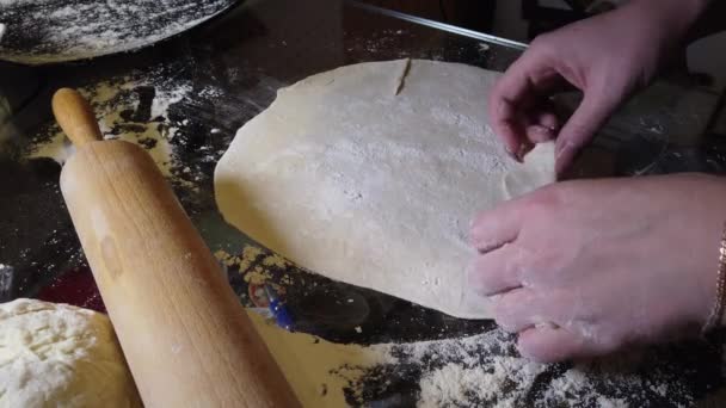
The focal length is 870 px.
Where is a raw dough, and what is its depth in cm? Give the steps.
Position in the image: (377, 177)
Edges: (215, 174), (552, 179)
Span in the image = sqrt((552 - 215)^2 + (179 - 174)^2) = 337 px
True span: about 29.2 cm
Distance from the camera = focal length * true span / span in the image = 870 * 29.2 / 337 = 75.4 cm
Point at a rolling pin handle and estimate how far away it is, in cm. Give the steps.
Position in the image: (75, 117)
Edges: (59, 90), (91, 141)
Span in the image = sqrt((91 - 59)^2 + (141 - 90)^2) = 60 px
True span: about 5.1 cm
Distance from the camera = focal length * true span / span in the image = 870 * 5.1 / 60 = 74.0 cm
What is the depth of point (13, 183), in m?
0.782
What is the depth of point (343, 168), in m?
0.754
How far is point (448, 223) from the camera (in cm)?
71.2
